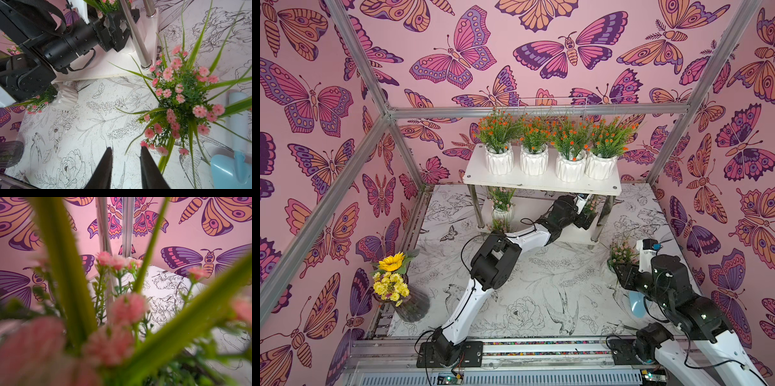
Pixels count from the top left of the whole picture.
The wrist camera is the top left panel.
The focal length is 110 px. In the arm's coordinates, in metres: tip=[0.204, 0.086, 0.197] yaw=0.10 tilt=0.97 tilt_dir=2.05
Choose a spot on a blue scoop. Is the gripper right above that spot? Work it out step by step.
Blue scoop: pixel (239, 165)
Spot straight below the gripper: (163, 146)
Gap right in the picture ≈ 0.118 m
Gap up in the picture ≈ -0.022 m
Picture right, in the arm's axes = (cos(yaw), sin(yaw)) = (cos(0.10), sin(0.10)) = (0.995, 0.100)
Picture up, in the arm's axes = (-sin(yaw), cos(yaw)) = (-0.100, 0.995)
Move = gap right · picture right + gap up · picture up = 0.118 · (0.995, 0.100) + (-0.022) · (-0.100, 0.995) = (0.120, -0.010) m
New position = tip + move = (0.204, 0.086) + (0.120, -0.010) = (0.324, 0.076) m
Distance to move = √(0.120² + (-0.010)²) = 0.120 m
Lined up (within 0.02 m)? 0.120 ≥ 0.02, so no
